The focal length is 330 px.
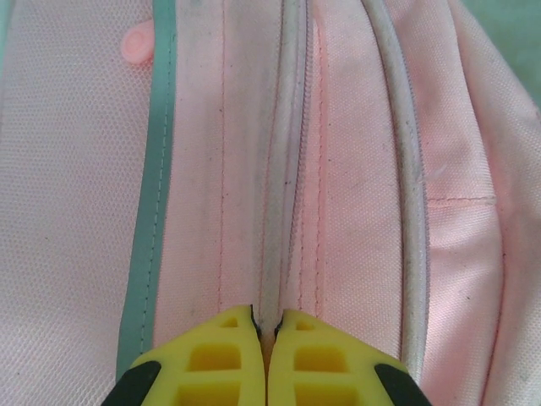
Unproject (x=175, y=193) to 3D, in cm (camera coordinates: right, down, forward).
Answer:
(-3.2, -0.5, 12.0)

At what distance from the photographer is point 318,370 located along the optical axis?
72 mm

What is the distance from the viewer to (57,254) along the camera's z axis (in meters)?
0.12

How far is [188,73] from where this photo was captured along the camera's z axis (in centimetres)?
12.3

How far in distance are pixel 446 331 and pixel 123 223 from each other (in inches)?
5.41

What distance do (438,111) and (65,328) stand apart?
6.87 inches

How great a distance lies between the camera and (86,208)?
124 mm

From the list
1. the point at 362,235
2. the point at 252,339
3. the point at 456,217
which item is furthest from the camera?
the point at 456,217

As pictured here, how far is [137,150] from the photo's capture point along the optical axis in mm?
123

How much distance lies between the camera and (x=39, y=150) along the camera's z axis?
0.13 metres

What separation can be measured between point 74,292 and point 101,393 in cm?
3.7

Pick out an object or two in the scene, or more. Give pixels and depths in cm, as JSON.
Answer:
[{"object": "bag", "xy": [77, 212], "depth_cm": 12.4}]

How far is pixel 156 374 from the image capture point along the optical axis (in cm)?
6.0

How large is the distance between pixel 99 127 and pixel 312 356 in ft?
0.36

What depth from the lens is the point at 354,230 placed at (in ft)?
0.39

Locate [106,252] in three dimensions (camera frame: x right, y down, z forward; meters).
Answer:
(-0.058, 0.017, 0.122)

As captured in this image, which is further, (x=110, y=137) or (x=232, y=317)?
(x=110, y=137)

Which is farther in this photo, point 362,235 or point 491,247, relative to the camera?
point 491,247
